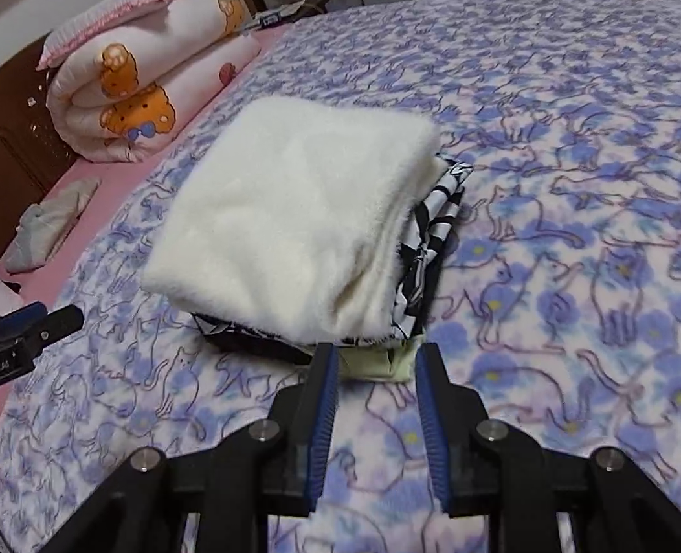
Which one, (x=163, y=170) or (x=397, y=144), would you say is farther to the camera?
(x=163, y=170)

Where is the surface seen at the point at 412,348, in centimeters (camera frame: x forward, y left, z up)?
(37.6, -6.9, -7.0)

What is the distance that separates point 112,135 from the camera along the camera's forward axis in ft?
3.186

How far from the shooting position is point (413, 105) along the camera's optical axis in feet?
2.137

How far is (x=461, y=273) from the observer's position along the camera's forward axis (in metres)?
0.417

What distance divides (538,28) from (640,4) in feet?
1.343

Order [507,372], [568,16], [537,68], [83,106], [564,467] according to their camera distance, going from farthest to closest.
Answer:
1. [83,106]
2. [568,16]
3. [537,68]
4. [507,372]
5. [564,467]

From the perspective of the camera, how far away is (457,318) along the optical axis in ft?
1.270

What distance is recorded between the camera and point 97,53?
74.1cm

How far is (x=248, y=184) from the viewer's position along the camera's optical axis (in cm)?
40.9

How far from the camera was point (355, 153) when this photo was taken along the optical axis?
0.399 meters

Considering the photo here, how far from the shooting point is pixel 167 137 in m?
0.968

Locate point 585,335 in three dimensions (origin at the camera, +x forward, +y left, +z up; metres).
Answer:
(0.316, -0.226, -0.059)

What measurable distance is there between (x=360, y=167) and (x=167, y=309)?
367 mm

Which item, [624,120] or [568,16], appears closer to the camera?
[624,120]

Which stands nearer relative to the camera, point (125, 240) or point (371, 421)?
point (371, 421)

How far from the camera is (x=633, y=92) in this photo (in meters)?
0.489

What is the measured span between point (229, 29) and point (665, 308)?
4.410 ft

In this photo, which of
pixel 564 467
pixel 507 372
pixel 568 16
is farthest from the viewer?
pixel 568 16

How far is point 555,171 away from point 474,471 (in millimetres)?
489

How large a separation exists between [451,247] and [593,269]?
16.5 cm

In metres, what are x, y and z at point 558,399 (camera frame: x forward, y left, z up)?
(0.299, -0.189, -0.112)

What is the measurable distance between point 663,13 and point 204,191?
1193 millimetres
